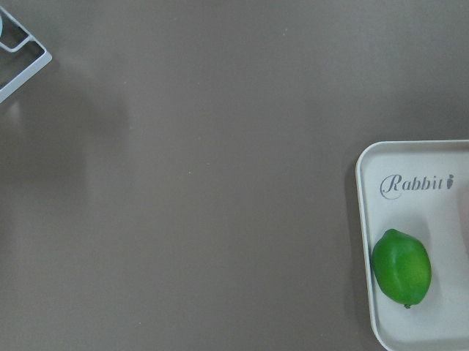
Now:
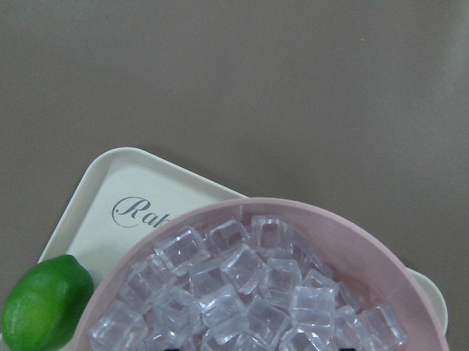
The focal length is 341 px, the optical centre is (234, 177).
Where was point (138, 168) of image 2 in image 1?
[381, 156]
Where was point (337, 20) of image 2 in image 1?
out of view
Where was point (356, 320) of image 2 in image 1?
out of view
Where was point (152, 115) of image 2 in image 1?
[368, 116]
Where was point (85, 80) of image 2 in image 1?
[310, 113]
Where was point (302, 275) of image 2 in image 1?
out of view
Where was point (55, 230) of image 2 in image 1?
[360, 221]
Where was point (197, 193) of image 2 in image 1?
[426, 154]
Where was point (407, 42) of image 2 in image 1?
out of view
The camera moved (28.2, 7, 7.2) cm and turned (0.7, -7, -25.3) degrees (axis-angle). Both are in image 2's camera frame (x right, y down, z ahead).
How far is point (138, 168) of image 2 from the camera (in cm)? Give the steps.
In image 1: (381, 156)
Lens distortion: small
Corrected for the turn = (381, 156) rotated by (-0.7, 7, 25.3) degrees = (426, 237)
Disparity in x = 426 - 138 = 288 px
Pixels from centre = 426 - 234 = 192 px
Depth = (focal length * move right - pixels from centre * move ahead) / disparity = (341 * 28.2 - 192 * 7.2) / 288 = (9616.2 - 1382.4) / 288 = 8233.8 / 288 = 28.6 cm
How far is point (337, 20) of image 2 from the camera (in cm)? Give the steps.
In image 1: out of view, so can't triangulate
Estimated depth ≈ 31.1 cm
